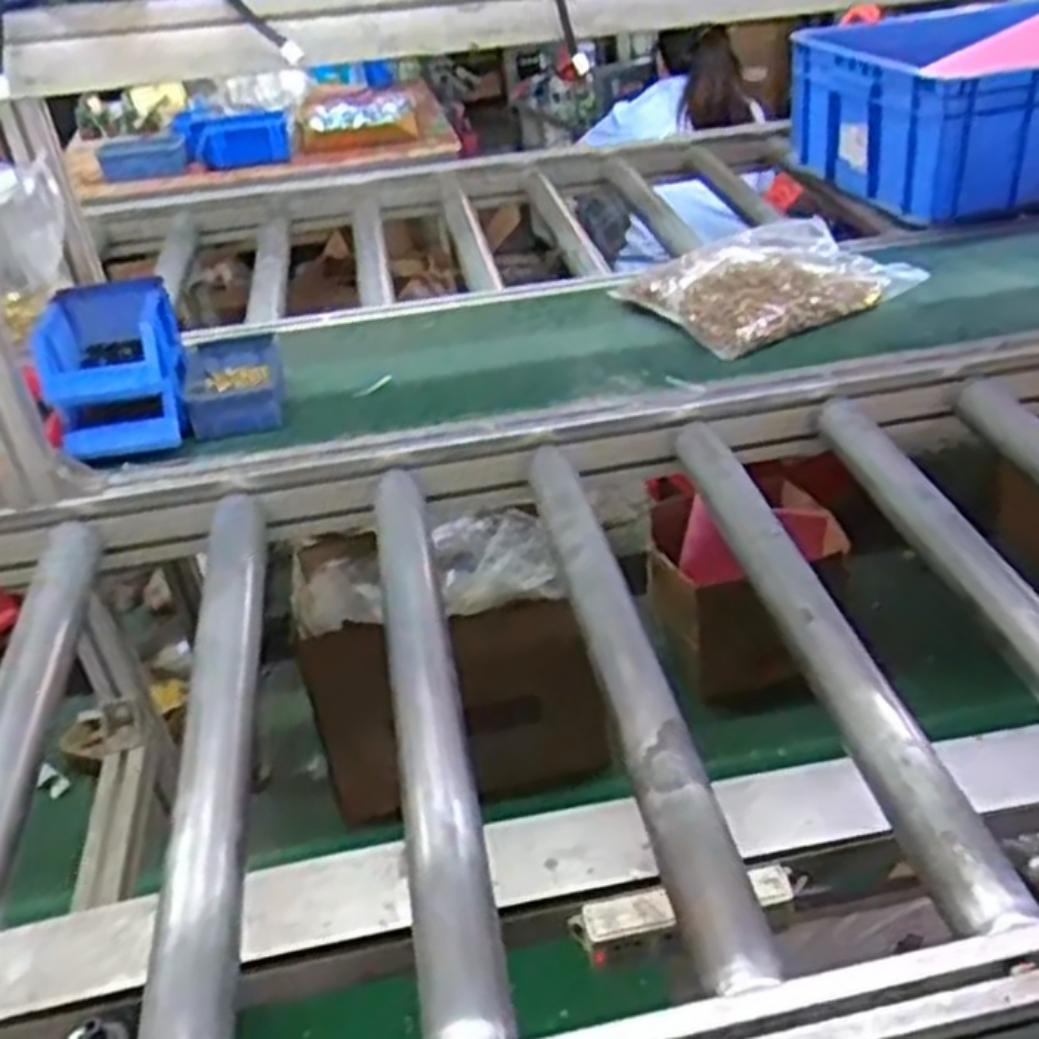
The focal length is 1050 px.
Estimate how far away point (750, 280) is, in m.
1.21
